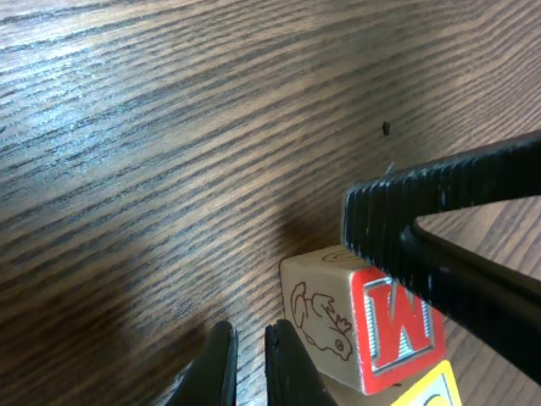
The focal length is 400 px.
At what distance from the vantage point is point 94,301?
9.1 centimetres

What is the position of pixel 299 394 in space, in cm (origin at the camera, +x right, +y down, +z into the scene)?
(0.4, 3.0, 6.2)

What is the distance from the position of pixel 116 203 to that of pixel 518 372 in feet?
0.606

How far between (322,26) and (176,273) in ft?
0.299

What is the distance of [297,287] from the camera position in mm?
112

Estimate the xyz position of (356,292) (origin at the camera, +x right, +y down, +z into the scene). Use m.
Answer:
(0.020, 0.021, 0.097)

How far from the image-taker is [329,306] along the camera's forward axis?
10.3cm

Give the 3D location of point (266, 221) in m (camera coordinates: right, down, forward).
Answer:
(-0.001, 0.005, 0.116)

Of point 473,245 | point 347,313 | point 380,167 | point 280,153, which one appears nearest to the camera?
point 347,313

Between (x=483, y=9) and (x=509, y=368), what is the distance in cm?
15.6

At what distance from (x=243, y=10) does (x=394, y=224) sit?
0.076 metres

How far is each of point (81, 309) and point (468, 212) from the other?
0.481 feet

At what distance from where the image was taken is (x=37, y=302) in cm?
8.5

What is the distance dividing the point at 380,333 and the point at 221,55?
0.085 m

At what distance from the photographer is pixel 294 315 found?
115mm

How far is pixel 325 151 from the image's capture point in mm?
129

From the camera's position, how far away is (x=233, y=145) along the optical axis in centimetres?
11.2

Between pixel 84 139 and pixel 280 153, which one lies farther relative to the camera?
pixel 280 153

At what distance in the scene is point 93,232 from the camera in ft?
0.302

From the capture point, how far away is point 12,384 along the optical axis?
0.270ft

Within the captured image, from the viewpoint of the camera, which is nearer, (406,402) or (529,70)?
(406,402)

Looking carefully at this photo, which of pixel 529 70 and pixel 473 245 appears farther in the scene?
pixel 529 70

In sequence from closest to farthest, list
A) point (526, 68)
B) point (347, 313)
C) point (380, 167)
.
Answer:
point (347, 313)
point (380, 167)
point (526, 68)
